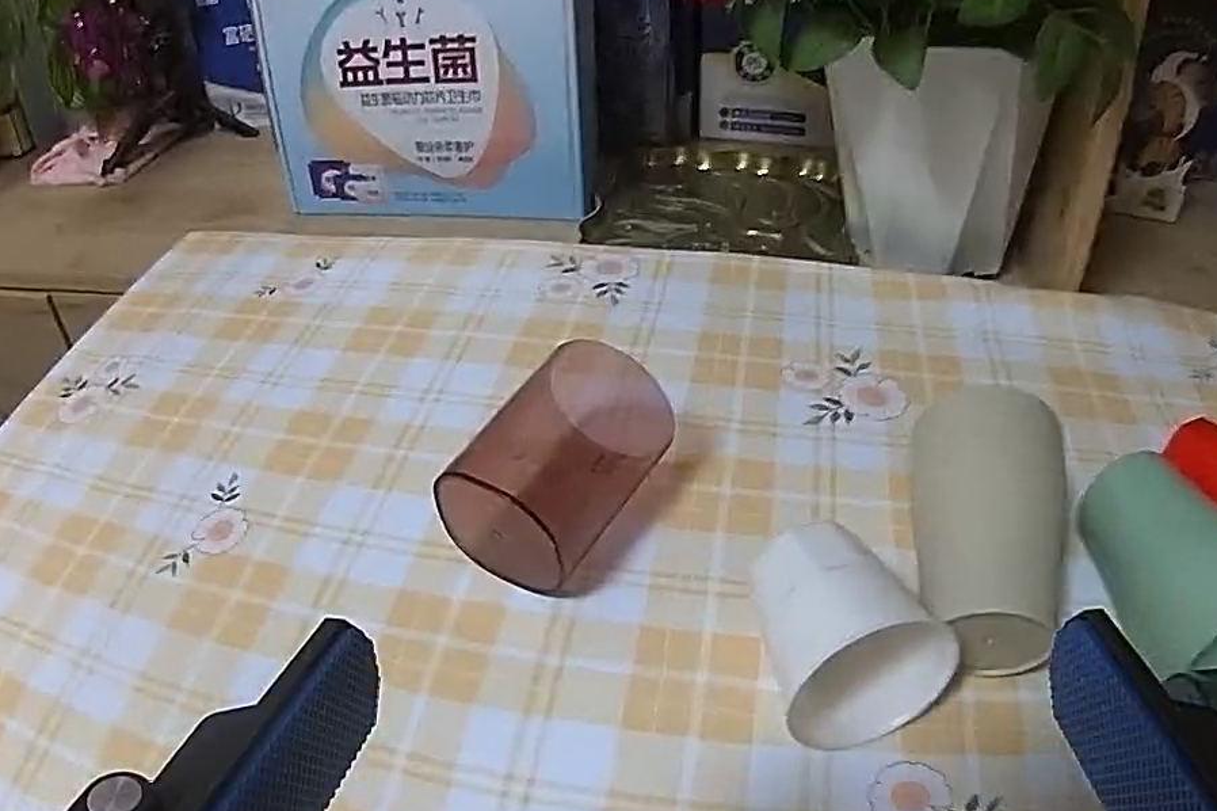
In a frame centered on the beige cup located at (x=988, y=473) with image x pointing right, is the x coordinate of the green cup located at (x=1200, y=596) negative or positive?
Options: positive | negative
positive
Photographed from the same distance, which would take up fewer pixels in the image, the white cup located at (x=868, y=688) or the light-blue box located at (x=424, y=57)?
Options: the light-blue box | the white cup
the white cup
If you subtract the horizontal image position of the white cup located at (x=868, y=688) from that of the green cup located at (x=1200, y=596), measured from the left edge, is the result positive?
Options: no | yes
yes
Relative to the beige cup located at (x=988, y=473), is steering to the left a move away from or toward it?
Options: away from | toward
away from
If the ratio of the length of the beige cup located at (x=988, y=473) to the length of the light-blue box located at (x=424, y=57) were reported as greater than 1, would that be an error?
Options: no | yes
yes
Swinging the camera left or right: which one points it more at the light-blue box located at (x=424, y=57)?
Options: left | right
left
